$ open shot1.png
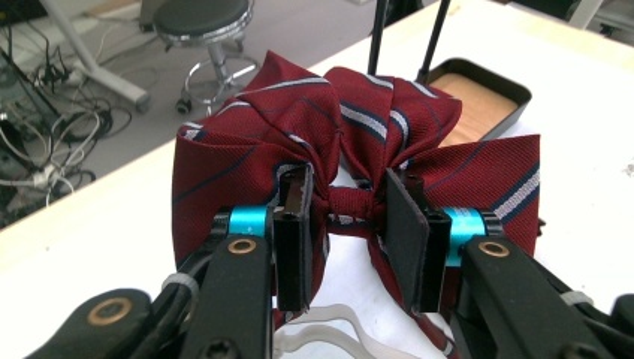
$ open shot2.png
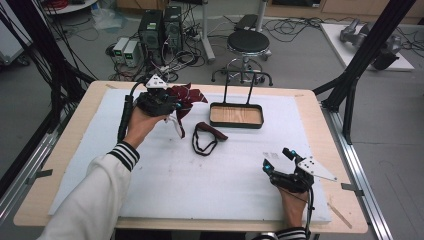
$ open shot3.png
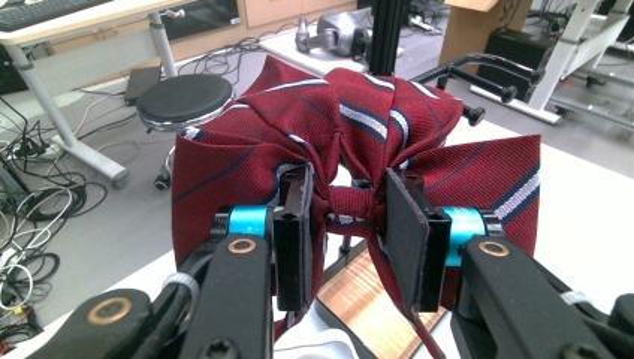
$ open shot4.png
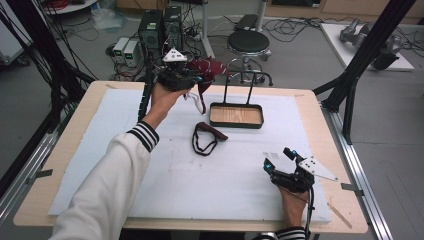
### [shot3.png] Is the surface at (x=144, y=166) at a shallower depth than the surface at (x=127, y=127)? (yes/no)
yes

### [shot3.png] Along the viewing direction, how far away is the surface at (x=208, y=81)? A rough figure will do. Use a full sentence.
Measured from the camera, the surface at (x=208, y=81) is 113 cm away.

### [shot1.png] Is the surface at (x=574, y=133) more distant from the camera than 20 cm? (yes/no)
yes

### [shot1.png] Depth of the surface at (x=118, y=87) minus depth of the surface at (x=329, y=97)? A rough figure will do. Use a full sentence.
Along the depth axis, the surface at (x=118, y=87) lies beyond the surface at (x=329, y=97) by 129 cm.

